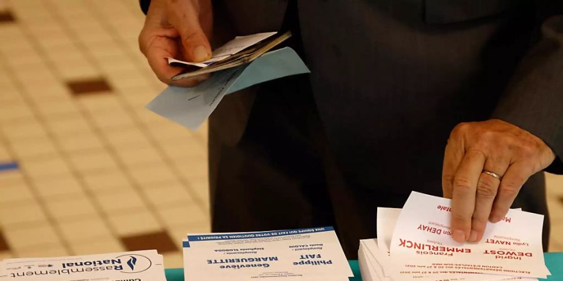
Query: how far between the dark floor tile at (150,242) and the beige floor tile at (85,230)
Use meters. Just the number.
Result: 0.13
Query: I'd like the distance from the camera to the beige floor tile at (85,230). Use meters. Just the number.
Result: 2.46
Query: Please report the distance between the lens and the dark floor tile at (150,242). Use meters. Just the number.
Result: 2.42
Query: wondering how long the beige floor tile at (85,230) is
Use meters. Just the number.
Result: 0.09
